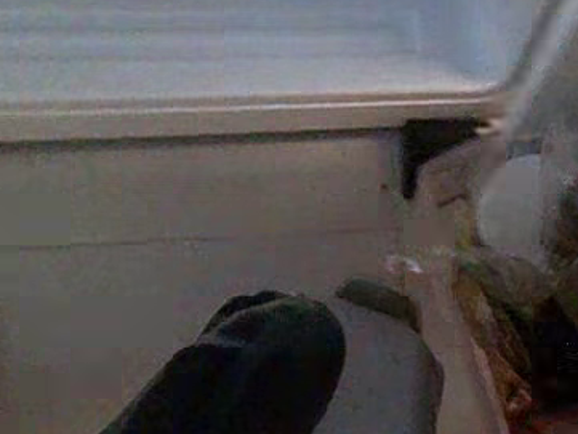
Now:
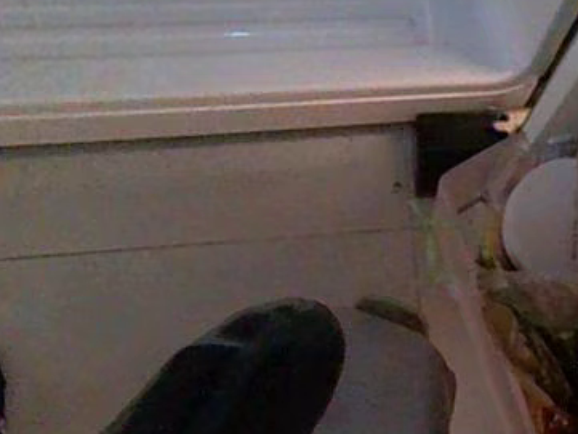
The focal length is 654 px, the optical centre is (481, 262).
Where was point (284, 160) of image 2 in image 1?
[277, 160]
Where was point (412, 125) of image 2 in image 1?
[399, 130]
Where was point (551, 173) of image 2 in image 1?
[520, 167]
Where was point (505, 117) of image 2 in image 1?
[486, 124]
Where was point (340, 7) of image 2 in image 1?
[332, 16]
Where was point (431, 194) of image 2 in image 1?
[415, 192]
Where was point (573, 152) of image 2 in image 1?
[539, 148]
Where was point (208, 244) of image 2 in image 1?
[203, 237]
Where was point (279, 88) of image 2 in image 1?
[274, 92]
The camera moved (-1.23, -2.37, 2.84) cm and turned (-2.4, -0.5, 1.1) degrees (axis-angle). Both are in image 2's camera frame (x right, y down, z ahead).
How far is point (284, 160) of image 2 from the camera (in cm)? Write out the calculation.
Same point in image 1: (277, 160)
Lens distortion: small
Without the rotation = (277, 160) rotated by (2.4, 0.5, -1.1) degrees = (280, 136)
Shift in y = 136 − 160 = -24 px
Pixels from centre = 136 − 262 = -126 px
Depth = (focal length × move down − pixels from centre × move ahead) / shift = (654 × (-2.37) − (-126) × 2.84) / (-24) = (-1549.98 − (-357.84)) / (-24) = -1192.14 / (-24) = 49.7 cm
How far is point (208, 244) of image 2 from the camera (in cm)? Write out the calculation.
Same point in image 1: (203, 237)
Lens distortion: small
Without the rotation = (203, 237) rotated by (2.4, 0.5, -1.1) degrees = (208, 215)
Shift in y = 215 − 244 = -29 px
Pixels from centre = 215 − 262 = -47 px
Depth = (focal length × move down − pixels from centre × move ahead) / shift = (654 × (-2.37) − (-47) × 2.84) / (-29) = (-1549.98 − (-133.48)) / (-29) = -1416.5 / (-29) = 48.8 cm
